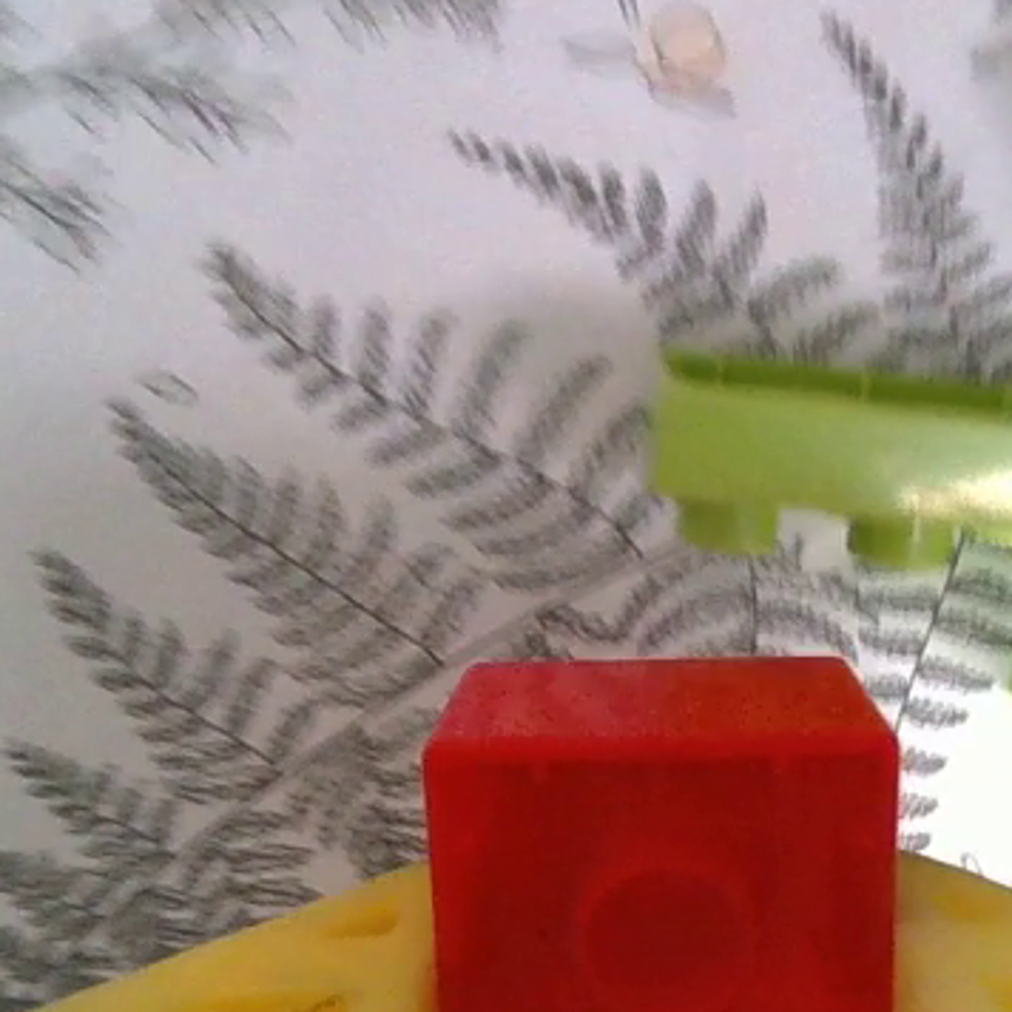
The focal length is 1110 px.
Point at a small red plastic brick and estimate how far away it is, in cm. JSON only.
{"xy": [666, 834], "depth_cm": 7.1}
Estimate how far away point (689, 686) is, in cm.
8.2
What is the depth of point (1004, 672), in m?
0.13
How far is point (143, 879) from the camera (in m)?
0.12
